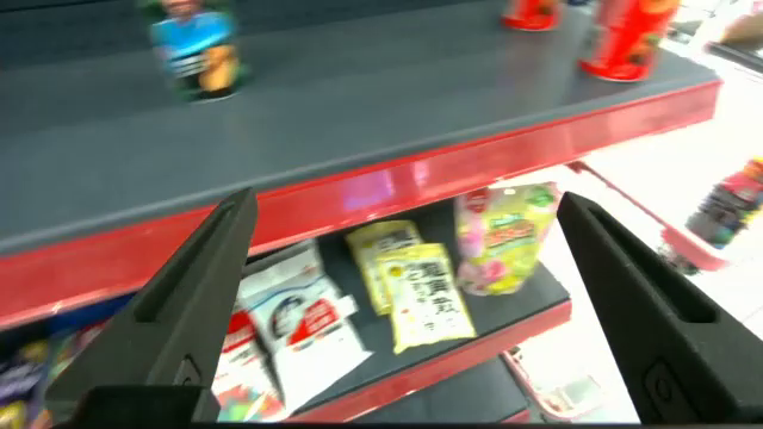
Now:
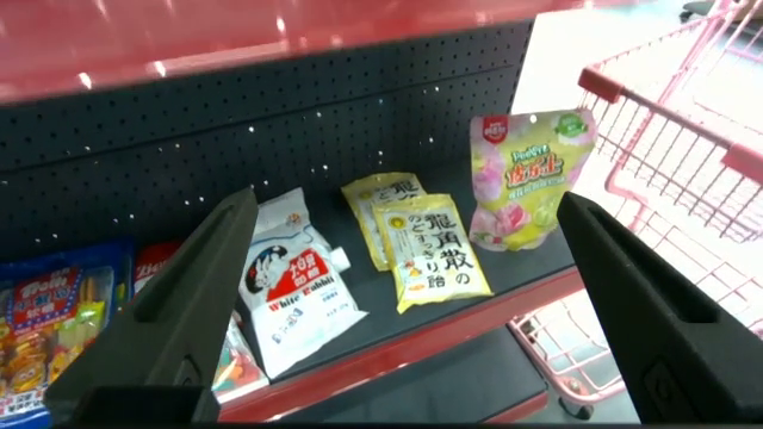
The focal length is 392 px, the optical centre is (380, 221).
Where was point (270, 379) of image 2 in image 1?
[290, 411]
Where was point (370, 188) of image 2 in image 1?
[372, 237]
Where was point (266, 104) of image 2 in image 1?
hidden
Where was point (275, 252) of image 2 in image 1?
[292, 302]
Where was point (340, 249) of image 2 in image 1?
[347, 297]
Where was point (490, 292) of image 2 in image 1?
[474, 334]
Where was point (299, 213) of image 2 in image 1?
[312, 265]
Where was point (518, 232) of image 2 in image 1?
[498, 282]
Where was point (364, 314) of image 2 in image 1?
[370, 353]
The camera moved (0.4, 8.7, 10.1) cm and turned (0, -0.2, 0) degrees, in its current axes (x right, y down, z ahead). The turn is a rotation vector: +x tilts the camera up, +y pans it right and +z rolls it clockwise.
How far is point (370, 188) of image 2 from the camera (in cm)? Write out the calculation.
In image 1: (372, 237)
Lens distortion: small
Without the rotation = (372, 237) rotated by (0, 0.2, 0) degrees = (373, 237)
Parallax in y = 237 - 188 = 49 px
Pixels from centre = 237 - 221 = 16 px
Depth = (focal length * move down - pixels from centre * move ahead) / parallax = (392 * 8.7 - 16 * 10.1) / 49 = (3410.4 - 161.6) / 49 = 3248.8 / 49 = 66.3 cm
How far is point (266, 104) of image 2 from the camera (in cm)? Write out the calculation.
In image 1: hidden, so can't triangulate
Depth ≈ 53.5 cm
